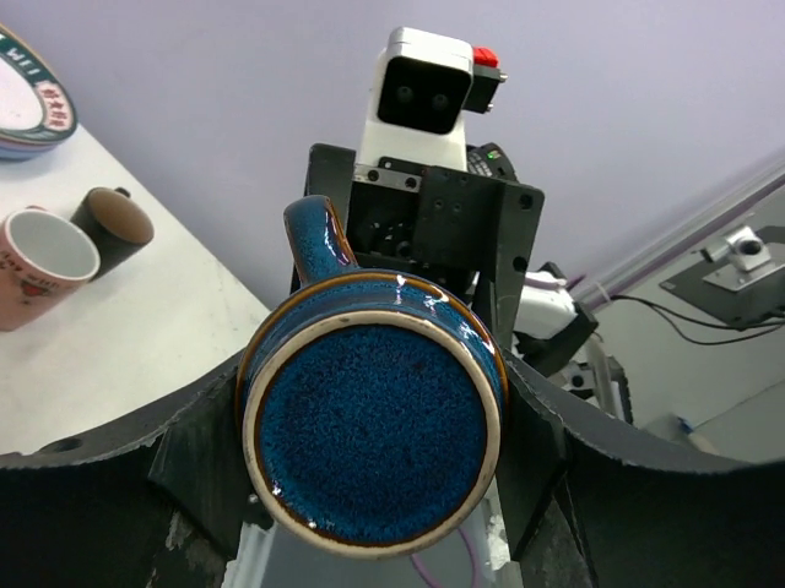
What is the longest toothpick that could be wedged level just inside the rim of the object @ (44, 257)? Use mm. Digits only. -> 63
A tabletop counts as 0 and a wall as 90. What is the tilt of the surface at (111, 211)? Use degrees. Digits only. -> 3
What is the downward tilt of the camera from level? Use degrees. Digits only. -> 16
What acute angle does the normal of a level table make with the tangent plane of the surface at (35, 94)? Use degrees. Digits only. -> 69
